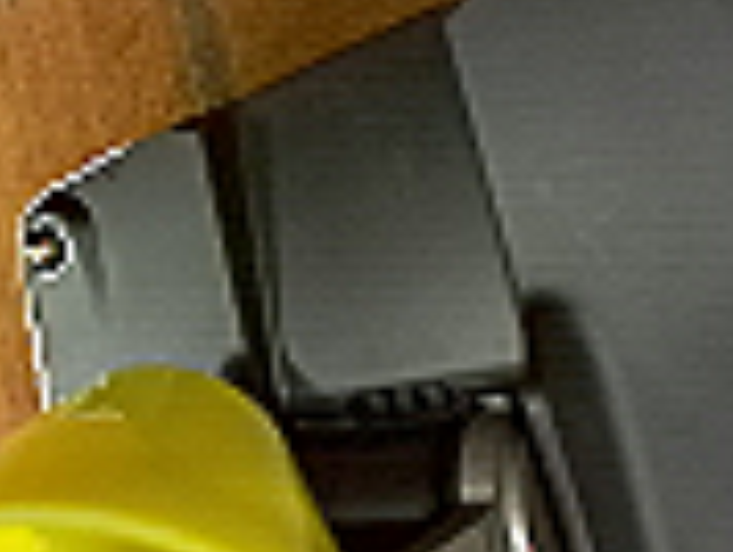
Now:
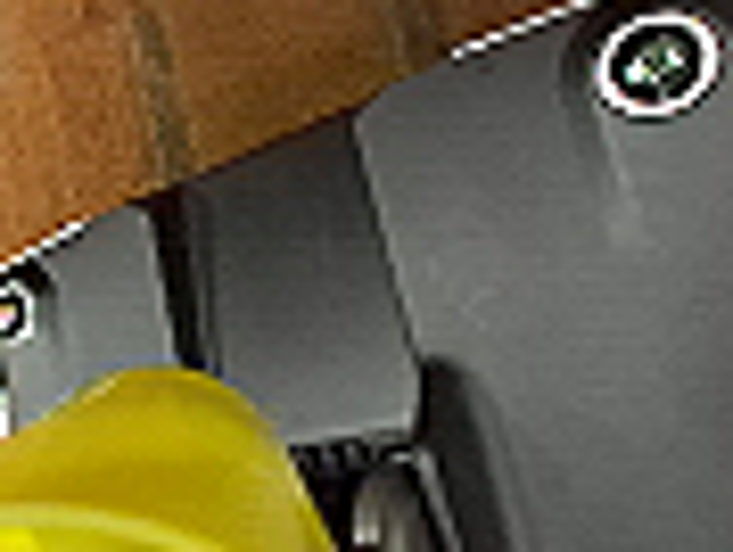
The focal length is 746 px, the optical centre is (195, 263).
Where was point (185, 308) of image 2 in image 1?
[241, 242]
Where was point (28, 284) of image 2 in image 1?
[64, 216]
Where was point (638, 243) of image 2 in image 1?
out of view
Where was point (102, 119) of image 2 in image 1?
[131, 39]
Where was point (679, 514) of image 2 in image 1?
out of view
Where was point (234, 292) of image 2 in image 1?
[297, 220]
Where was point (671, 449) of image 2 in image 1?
out of view
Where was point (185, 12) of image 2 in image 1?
out of view
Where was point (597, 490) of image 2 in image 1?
out of view
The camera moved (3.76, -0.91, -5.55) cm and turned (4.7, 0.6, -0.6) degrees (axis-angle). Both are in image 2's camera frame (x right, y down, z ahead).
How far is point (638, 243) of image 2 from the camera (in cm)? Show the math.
Match in image 1: out of view, so can't triangulate
Depth by eye: about 40.8 cm
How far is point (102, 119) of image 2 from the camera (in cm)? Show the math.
Match in image 1: (131, 39)
Lens distortion: small
With the camera's turn undone = (131, 39) rotated by (-4.7, -0.6, 0.6) degrees = (127, 103)
Parallax in x = 127 - 102 = 25 px
Pixels from centre = 127 - 195 = -68 px
Depth = (focal length * move right - pixels from centre * move ahead) / parallax = (746 * 3.76 - (-68) * (-5.55)) / 25 = (2804.96 - 377.4) / 25 = 2427.56 / 25 = 97.1 cm
